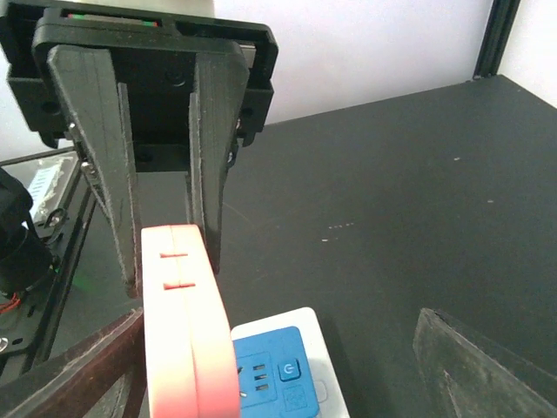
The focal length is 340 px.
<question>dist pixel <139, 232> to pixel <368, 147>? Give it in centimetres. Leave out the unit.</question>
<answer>46</answer>
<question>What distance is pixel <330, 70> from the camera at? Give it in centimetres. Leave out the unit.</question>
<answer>63</answer>
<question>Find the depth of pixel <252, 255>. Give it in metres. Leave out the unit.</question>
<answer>0.40</answer>
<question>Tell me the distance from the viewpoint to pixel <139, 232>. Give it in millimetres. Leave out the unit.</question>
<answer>102</answer>
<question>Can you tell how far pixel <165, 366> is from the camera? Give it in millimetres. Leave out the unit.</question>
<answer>63</answer>
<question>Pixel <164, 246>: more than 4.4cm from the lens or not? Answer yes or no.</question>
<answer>Yes.</answer>
